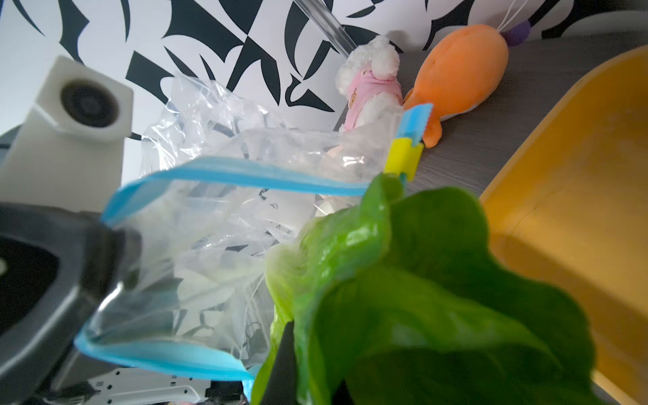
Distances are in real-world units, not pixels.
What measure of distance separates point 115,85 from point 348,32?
2.037ft

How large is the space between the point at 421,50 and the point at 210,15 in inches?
18.24

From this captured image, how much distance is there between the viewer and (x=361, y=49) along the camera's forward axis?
0.48 m

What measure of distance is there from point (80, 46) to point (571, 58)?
0.78 meters

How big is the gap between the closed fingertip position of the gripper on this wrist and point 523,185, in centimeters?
29.3

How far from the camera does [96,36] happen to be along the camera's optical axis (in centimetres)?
42.9

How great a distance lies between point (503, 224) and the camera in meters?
0.27

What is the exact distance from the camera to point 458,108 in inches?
12.88

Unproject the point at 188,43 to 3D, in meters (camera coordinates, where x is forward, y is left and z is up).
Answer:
(0.493, 0.268, 0.328)

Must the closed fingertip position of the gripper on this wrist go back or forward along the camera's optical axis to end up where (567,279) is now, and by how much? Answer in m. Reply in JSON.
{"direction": "forward", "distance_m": 0.137}

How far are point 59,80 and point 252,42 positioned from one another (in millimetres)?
536

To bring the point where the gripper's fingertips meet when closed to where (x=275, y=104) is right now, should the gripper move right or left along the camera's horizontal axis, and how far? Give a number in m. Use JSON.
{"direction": "left", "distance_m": 0.101}

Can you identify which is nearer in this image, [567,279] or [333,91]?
[567,279]

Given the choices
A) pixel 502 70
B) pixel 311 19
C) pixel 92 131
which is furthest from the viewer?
pixel 311 19

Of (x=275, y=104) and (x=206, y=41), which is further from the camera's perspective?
(x=275, y=104)

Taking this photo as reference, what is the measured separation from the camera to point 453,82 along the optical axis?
311mm

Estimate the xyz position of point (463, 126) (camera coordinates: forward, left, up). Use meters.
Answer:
(0.367, -0.245, 0.118)

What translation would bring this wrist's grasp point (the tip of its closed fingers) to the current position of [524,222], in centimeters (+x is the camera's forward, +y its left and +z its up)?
(17.3, -25.2, 3.1)

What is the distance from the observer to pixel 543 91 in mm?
302

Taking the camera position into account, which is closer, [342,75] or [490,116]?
[490,116]

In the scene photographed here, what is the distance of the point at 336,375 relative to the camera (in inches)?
2.62

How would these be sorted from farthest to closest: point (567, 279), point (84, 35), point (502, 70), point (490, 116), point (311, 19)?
point (311, 19) > point (84, 35) > point (490, 116) > point (502, 70) > point (567, 279)

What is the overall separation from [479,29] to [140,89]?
2.031 ft

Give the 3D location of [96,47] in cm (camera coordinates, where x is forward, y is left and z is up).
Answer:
(43.5, 41.2, 28.1)

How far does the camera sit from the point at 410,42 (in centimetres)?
49.0

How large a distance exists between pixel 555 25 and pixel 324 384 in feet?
1.61

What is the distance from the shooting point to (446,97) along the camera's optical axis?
32.5 centimetres
